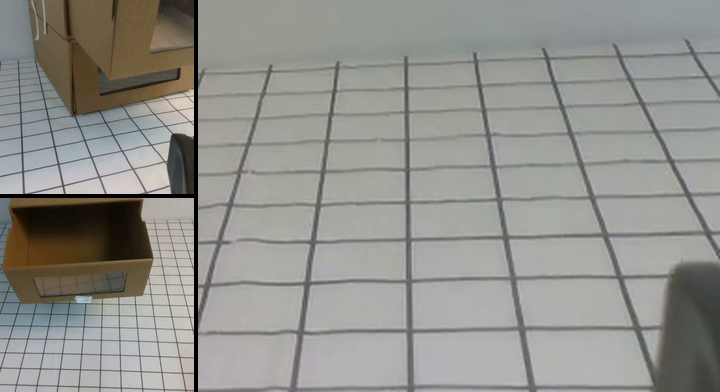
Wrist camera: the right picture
How far into the scene is the surface at (664, 47), counting from the camera, in inches? Round it. 31
How far into the scene is the surface at (674, 387), counting from the camera, in inches? Round it. 5
How far into the scene is the surface at (663, 117), counting from the camera, in inches? Round it. 27
How far into the scene is the surface at (568, 117), counting from the camera, in inches? Round it. 27
How far into the scene is the surface at (479, 227), counting from the camera, in inches? Round it. 23
How far into the scene is the surface at (637, 114), counting from the camera, in inches? Round it. 27
